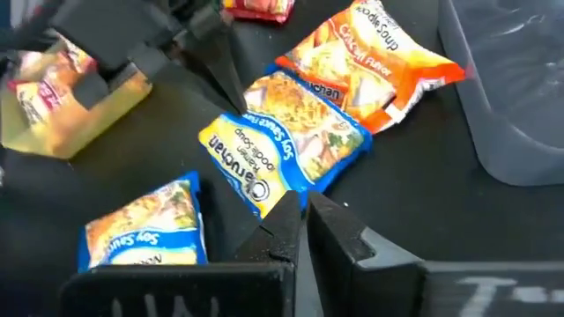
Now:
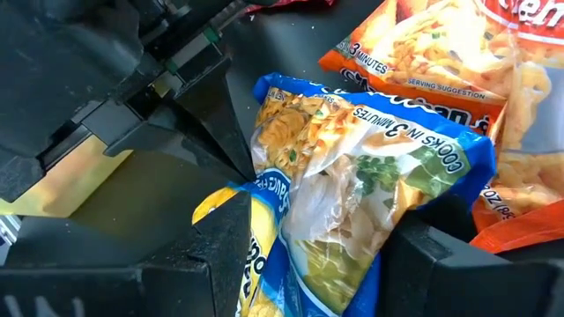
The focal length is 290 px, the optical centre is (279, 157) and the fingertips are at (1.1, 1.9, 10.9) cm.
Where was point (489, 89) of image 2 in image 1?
[345, 82]
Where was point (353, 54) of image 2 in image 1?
[293, 59]
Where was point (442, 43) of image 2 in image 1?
[330, 61]
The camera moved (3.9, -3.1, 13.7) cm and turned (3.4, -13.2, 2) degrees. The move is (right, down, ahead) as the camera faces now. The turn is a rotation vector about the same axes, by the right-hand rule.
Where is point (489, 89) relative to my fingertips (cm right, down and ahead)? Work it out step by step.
In image 1: (345, 82)
Lens distortion: small
With the camera's turn undone = (345, 82) rotated by (-3.4, 13.2, -2) degrees = (416, 91)
Parallax in x = 416 - 489 = -73 px
Pixels from centre = 416 - 279 = 137 px
Depth = (focal length · move right - pixels from centre · move ahead) / parallax = (290 · 3.9 - 137 · 13.7) / (-73) = (1131 - 1876.9) / (-73) = -745.9 / (-73) = 10.2 cm
Right of the camera ≈ 7.5 cm
Down from the camera ≈ -2.5 cm
Offset = (right, down, depth) - fingertips = (7.5, -2.5, 10.2) - (1.1, 1.9, 10.9) = (6.4, -4.4, -0.7) cm
Between the fingers? no
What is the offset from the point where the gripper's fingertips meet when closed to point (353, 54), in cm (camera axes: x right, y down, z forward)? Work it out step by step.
In image 1: (293, 59)
Lens distortion: small
With the camera's turn undone = (293, 59) rotated by (-3.4, 13.2, -2) degrees = (358, 73)
Parallax in y = 73 - 54 = 19 px
Pixels from centre = 73 - 157 = -84 px
Depth = (focal length · move down - pixels from centre · move ahead) / parallax = (290 · (-3.1) - (-84) · 13.7) / 19 = (-899 - (-1150.8)) / 19 = 251.8 / 19 = 13.3 cm
Right of the camera = (x - centre x) · depth / focal length = (353 - 279) · 13.3 / 290 = 3.4 cm
Down from the camera = (y - centre y) · depth / focal length = (54 - 157) · 13.3 / 290 = -4.7 cm
Offset = (right, down, depth) - fingertips = (3.4, -4.7, 13.3) - (1.1, 1.9, 10.9) = (2.3, -6.6, 2.4) cm
Between the fingers? no
